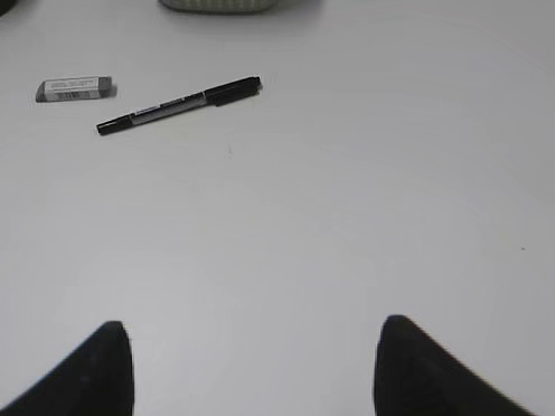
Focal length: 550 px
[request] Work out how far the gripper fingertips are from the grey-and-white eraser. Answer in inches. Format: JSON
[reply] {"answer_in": 15.4}
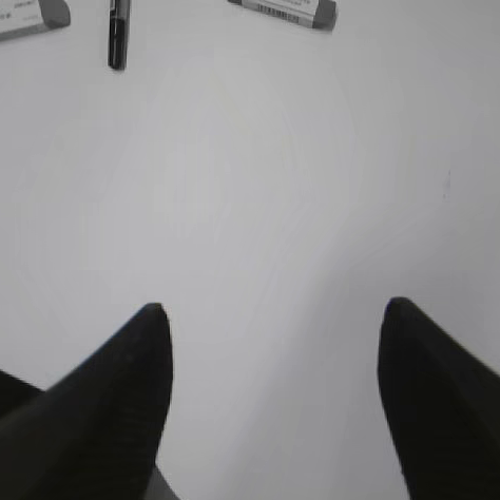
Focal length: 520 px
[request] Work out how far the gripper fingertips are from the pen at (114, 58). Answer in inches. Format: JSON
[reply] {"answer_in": 9.6}
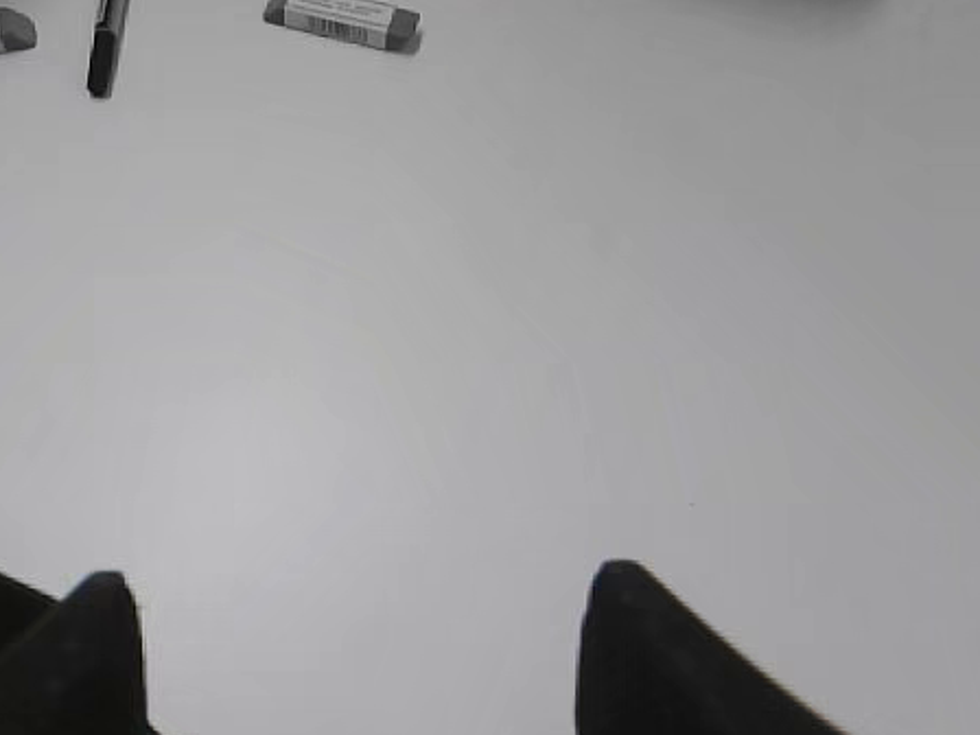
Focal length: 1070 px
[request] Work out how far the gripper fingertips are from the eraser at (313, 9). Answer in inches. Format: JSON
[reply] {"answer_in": 14.8}
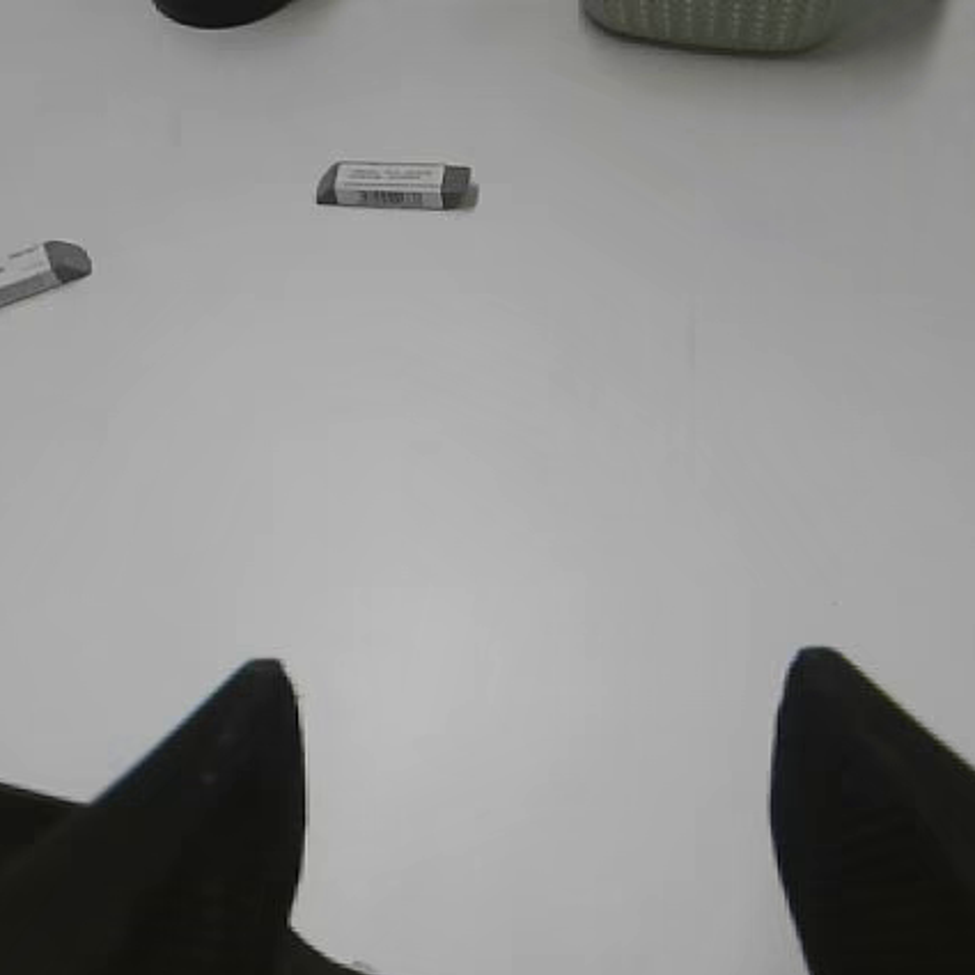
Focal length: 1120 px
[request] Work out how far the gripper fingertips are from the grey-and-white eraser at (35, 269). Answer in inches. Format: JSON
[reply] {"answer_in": 15.6}
